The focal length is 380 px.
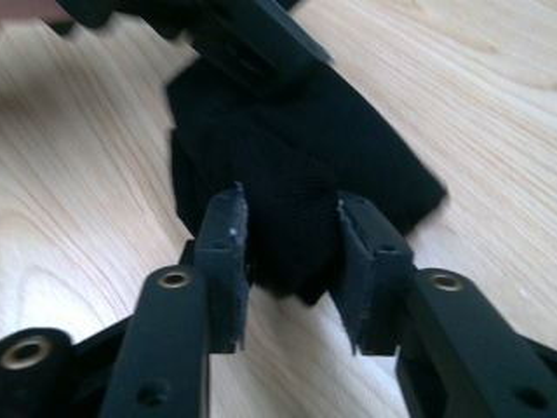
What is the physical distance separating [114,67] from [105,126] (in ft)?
0.13

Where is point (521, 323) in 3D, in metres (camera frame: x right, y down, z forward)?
(0.076, 0.036, 0.122)

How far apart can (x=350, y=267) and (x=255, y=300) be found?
50 millimetres

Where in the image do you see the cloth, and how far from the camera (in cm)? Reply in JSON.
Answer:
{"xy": [298, 148], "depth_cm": 9.8}

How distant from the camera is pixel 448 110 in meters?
0.17

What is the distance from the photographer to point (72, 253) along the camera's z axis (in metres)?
0.13

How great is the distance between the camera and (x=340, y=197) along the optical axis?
3.66 inches

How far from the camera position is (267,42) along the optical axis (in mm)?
105

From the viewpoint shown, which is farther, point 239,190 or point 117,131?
point 117,131

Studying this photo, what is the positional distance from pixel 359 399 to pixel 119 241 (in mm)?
95

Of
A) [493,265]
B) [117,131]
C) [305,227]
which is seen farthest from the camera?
[117,131]

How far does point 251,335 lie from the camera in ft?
0.39

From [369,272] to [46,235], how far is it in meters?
0.12

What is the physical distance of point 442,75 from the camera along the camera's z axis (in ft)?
0.59

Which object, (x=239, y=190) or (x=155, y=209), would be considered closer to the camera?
(x=239, y=190)

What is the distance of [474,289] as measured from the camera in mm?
68

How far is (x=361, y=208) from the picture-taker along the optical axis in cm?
8.8

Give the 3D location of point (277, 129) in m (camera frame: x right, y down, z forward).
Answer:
(0.000, -0.021, 0.101)
